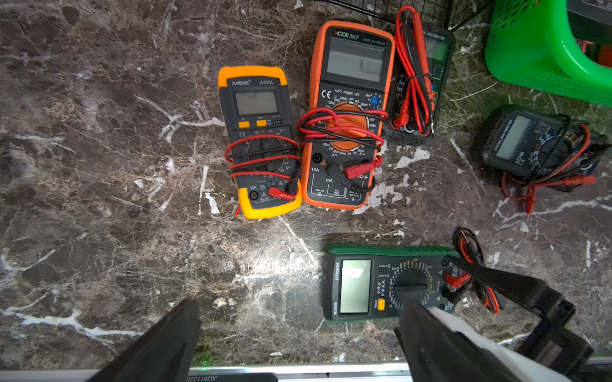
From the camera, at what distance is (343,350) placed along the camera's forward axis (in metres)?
0.288

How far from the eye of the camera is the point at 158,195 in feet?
0.810

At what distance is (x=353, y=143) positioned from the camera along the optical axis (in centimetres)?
22.0

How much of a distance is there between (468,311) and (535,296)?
6.85 inches

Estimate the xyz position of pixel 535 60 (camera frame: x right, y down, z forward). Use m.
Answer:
(0.230, -0.118, 0.207)

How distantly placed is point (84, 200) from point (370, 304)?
0.347m

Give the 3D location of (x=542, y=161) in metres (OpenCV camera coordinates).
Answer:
(0.279, -0.032, 0.245)

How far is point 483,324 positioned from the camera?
30.4 cm

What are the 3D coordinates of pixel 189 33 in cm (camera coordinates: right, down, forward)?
(-12.0, -16.2, 23.5)

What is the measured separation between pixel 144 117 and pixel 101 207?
0.354ft

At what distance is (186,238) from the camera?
25.4 centimetres

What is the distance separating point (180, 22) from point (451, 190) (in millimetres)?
375

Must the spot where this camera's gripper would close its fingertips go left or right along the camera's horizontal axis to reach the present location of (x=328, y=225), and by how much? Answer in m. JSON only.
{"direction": "right", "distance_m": 0.037}

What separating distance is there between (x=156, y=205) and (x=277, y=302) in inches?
7.15

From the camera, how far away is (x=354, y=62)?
213 mm

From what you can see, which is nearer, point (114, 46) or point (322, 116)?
point (322, 116)

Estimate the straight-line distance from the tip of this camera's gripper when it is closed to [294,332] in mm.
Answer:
220

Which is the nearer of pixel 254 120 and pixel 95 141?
pixel 254 120

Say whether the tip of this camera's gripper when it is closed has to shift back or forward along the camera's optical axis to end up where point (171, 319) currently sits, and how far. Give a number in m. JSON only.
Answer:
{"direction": "back", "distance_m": 0.017}

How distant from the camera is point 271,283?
0.269 metres

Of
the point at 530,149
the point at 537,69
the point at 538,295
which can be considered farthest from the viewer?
the point at 530,149

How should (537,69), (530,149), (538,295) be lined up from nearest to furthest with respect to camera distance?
(538,295)
(537,69)
(530,149)

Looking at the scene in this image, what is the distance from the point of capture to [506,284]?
0.180 meters

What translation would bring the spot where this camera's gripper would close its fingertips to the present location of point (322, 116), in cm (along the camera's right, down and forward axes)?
(2.3, -11.8, 11.2)

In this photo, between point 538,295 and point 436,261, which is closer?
point 538,295

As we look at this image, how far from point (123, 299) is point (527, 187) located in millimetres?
530

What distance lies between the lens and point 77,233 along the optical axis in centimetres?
24.2
